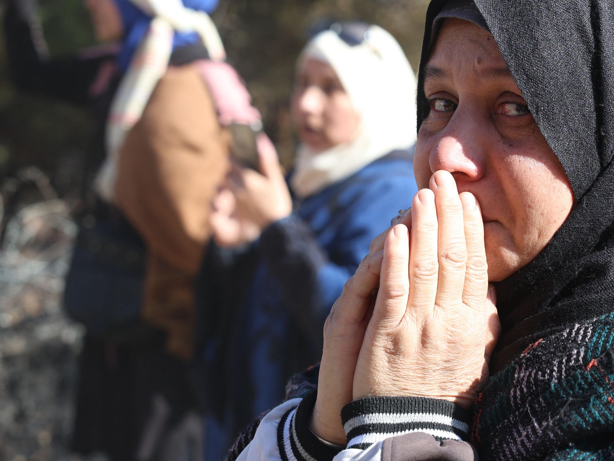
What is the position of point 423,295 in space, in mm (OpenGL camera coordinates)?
(156, -86, -1143)

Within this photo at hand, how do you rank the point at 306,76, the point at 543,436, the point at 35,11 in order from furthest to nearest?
1. the point at 35,11
2. the point at 306,76
3. the point at 543,436

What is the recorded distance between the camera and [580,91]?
1.18m

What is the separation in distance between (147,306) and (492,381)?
2.56 metres

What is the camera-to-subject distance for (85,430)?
385 cm

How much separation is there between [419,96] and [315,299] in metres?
1.37

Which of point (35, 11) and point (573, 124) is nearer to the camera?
point (573, 124)

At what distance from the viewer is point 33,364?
15.2 feet

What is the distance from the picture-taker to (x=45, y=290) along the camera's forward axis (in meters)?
4.70

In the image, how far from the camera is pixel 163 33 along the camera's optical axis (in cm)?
356

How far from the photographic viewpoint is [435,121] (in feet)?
4.33

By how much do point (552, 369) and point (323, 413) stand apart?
32 cm

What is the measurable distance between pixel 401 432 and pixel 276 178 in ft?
6.98

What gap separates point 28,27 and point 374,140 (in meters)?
2.00

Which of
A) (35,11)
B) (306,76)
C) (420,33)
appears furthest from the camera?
(420,33)

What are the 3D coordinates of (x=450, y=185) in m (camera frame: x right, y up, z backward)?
(0.19, 0.06, -1.16)

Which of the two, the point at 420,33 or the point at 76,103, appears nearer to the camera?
the point at 76,103

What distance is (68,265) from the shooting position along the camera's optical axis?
3.73 meters

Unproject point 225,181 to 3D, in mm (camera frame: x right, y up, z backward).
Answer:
(-303, 186, -3244)

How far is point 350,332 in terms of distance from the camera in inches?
48.0

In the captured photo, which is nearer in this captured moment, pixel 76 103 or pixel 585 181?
pixel 585 181

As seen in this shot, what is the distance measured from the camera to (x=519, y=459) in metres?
1.10

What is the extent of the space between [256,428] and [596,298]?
59cm
